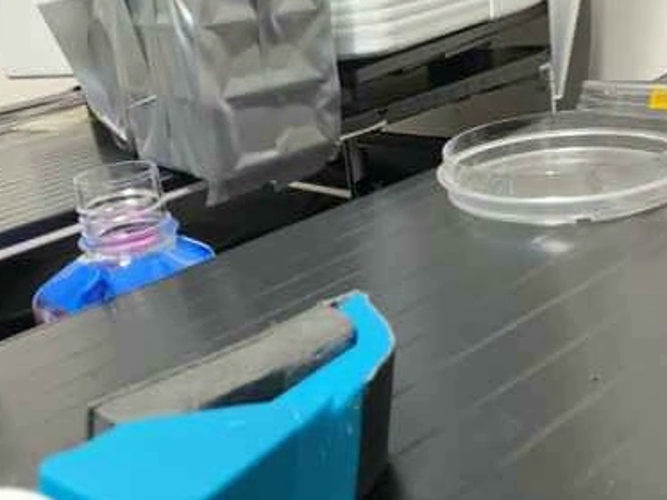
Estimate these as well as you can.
Work out which of the point at <376, 256> and the dish at <567, 163> is closer to the camera. -> point at <376, 256>
Depth-wise, which is further back, the point at <610, 315> or the point at <394, 0>? -> point at <394, 0>
How do the point at <565, 127> and the point at <605, 304> compare, which is closer to the camera? -> point at <605, 304>
distance the point at <394, 0> and the dish at <567, 163>
(Unit: meters) Digits only. -> 0.164
Next, the distance between the point at <644, 340> and the point at <565, 127>. (Unit: meters) Digits only. -> 0.193
The point at <610, 315> to the point at <605, 304>, how far? (Unit: meters) Digits only. -> 0.006
Looking at this photo, is the point at <644, 340> farther from the camera than the point at <131, 322>? -> nope
How far from the point at <131, 322> is the point at <376, 256>? (Unit: meters) Digits only. -> 0.089
